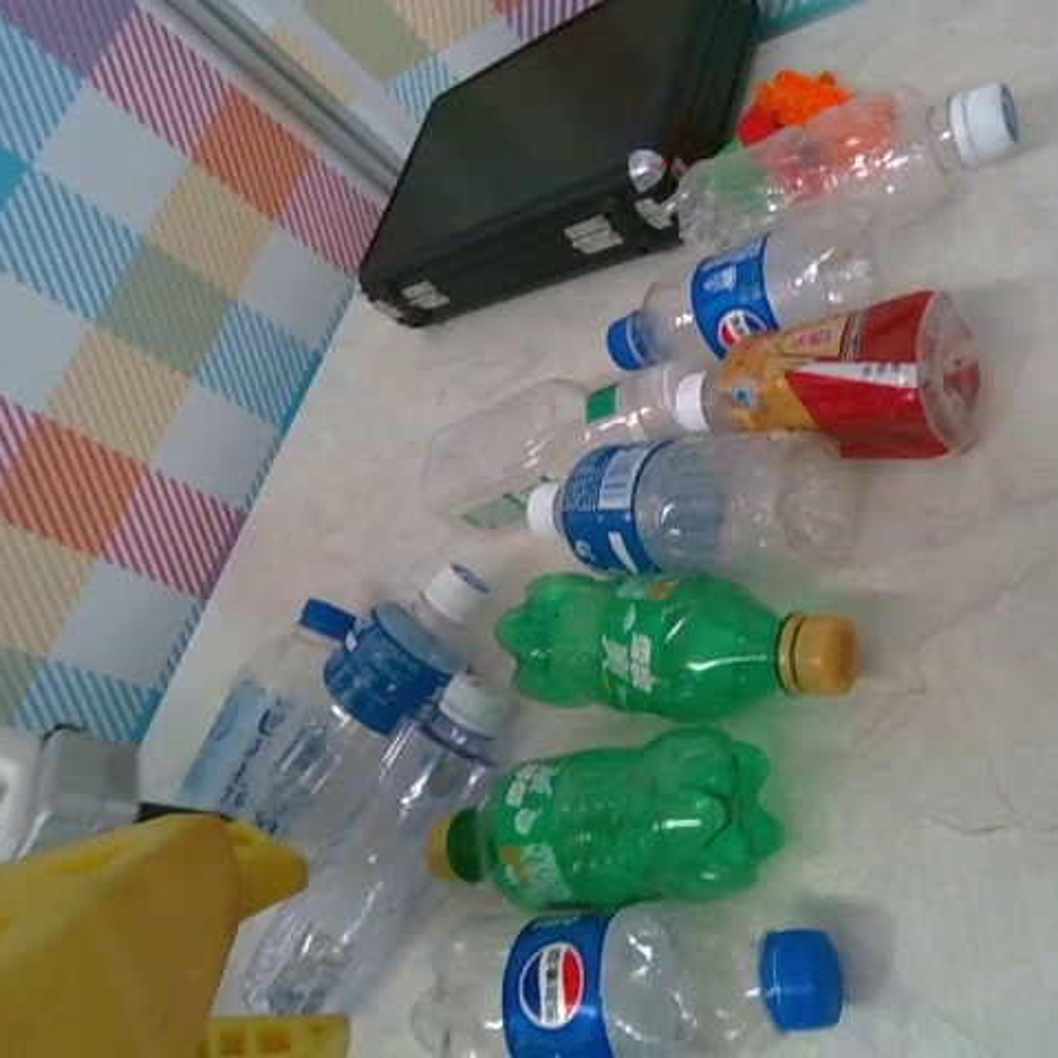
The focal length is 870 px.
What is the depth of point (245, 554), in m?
0.718
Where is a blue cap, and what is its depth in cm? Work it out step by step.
Location: (801, 970)
Edges: (761, 980), (840, 980)
Size in pixels = 840 − 761 = 79 px
Actual size ≈ 2.5 cm
Depth = focal length × actual size / size in pixels = 870 × 2.5 / 79 = 27.5 cm
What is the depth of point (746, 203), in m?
0.441
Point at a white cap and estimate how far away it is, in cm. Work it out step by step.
Location: (981, 111)
Edges: (974, 91), (996, 158)
Size in pixels = √((996 − 974)² + (158 − 91)²) = 71 px
Actual size ≈ 3.0 cm
Depth = focal length × actual size / size in pixels = 870 × 3.0 / 71 = 36.8 cm
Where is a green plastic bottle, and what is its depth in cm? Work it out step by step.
Location: (596, 827)
Edges: (585, 751), (618, 907)
Size in pixels = √((618 − 585)² + (907 − 751)²) = 159 px
Actual size ≈ 5.8 cm
Depth = focal length × actual size / size in pixels = 870 × 5.8 / 159 = 31.7 cm
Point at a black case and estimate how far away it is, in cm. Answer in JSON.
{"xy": [516, 199], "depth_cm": 54.8}
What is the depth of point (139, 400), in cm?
73.4
